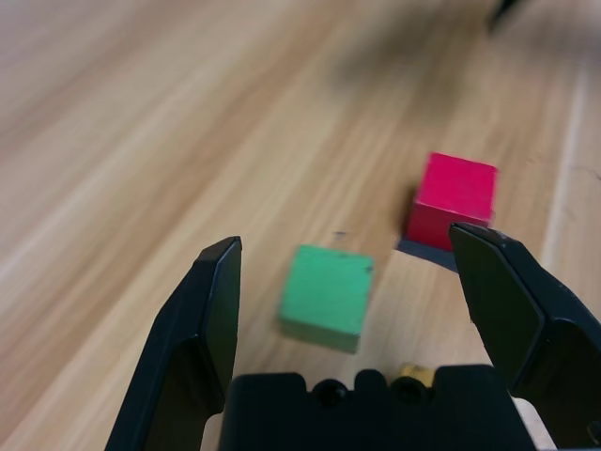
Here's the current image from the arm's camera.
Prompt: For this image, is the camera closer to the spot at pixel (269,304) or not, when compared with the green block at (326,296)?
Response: no

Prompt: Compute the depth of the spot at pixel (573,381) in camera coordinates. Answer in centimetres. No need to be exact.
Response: about 7cm

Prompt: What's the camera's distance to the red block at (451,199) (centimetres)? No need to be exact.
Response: about 20cm

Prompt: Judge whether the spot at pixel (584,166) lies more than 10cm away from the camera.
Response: yes

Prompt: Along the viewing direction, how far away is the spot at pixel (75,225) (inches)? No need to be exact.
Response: about 10in

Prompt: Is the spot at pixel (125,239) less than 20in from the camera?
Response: yes

